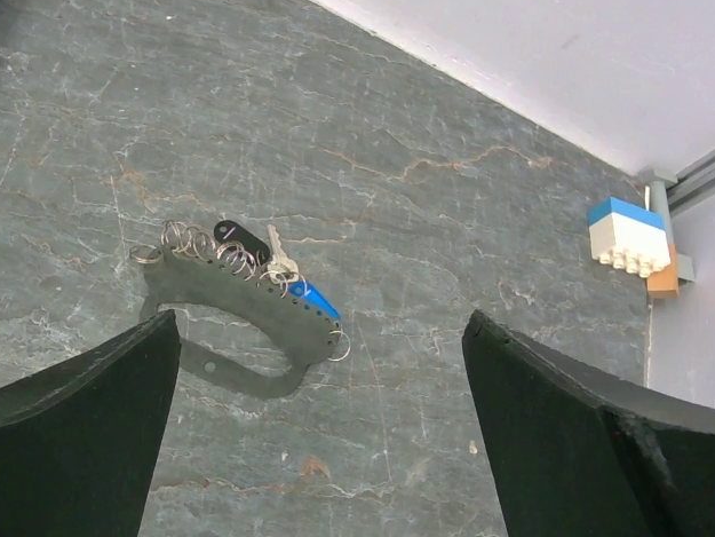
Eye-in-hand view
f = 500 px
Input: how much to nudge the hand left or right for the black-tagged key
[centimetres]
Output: 7.4 centimeters to the left
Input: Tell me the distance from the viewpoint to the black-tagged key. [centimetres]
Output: 38.6 centimeters
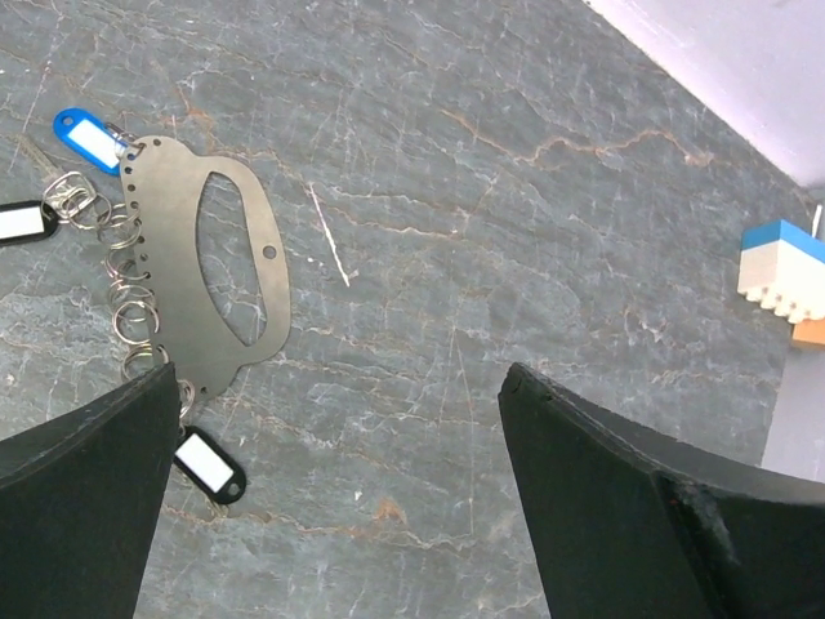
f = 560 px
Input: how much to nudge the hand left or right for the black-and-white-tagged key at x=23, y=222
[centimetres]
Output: 16.4 centimeters to the left
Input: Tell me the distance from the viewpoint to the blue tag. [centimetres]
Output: 30.4 centimeters
